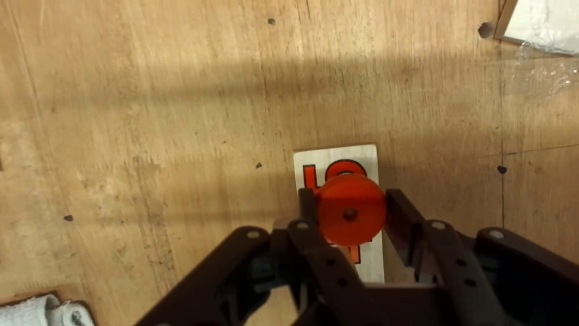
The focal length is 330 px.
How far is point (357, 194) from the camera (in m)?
0.158
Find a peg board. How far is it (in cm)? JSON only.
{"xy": [372, 267], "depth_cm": 23.2}
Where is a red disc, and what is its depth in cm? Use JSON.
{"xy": [354, 201], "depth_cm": 15.9}
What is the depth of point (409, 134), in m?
0.218
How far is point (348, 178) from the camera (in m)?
0.162
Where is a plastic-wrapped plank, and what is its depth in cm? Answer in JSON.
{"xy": [545, 22], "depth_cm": 17.2}
